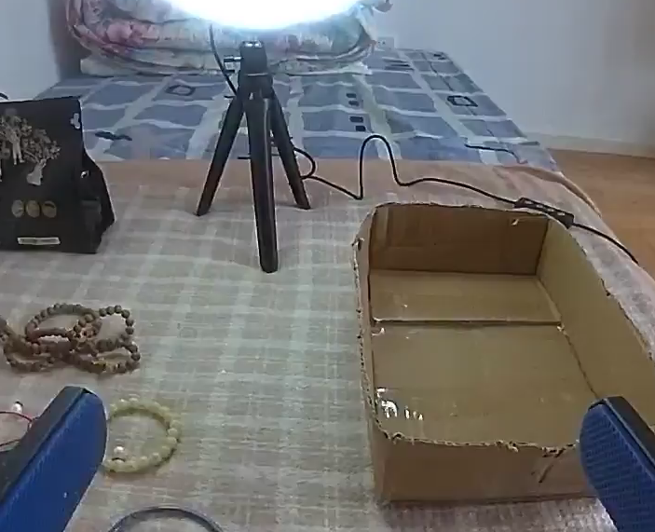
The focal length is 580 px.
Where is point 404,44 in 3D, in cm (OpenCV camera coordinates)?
(24.1, -68.8, 168.4)

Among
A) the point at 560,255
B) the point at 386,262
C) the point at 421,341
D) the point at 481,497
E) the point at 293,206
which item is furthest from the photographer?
the point at 293,206

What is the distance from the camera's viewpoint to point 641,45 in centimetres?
164.9

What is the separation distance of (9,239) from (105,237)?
101 millimetres

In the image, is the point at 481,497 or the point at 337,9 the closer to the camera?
the point at 481,497

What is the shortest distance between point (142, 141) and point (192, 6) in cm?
41.4

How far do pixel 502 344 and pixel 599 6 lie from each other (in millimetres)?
1669

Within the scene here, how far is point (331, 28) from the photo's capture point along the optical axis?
121.6 cm

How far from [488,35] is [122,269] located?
5.072 ft

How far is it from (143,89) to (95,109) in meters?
0.158

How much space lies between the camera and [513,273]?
0.495 metres

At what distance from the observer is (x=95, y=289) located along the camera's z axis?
466mm

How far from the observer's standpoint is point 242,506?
29.3cm

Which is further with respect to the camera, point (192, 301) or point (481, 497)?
point (192, 301)

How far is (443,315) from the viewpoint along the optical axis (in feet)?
1.439

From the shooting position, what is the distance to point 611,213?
1415mm

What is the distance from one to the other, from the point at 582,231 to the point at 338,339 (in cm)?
33.0

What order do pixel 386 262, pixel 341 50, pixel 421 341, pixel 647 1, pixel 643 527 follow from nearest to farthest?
pixel 643 527, pixel 421 341, pixel 386 262, pixel 341 50, pixel 647 1

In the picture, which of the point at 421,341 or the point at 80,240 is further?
the point at 80,240

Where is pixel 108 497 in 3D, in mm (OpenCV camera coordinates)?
(-123, 132, 289)

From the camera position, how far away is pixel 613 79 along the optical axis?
172.0 cm

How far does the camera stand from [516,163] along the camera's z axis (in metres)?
0.808

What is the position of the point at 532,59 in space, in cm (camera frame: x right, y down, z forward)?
(66.9, -66.6, 169.9)
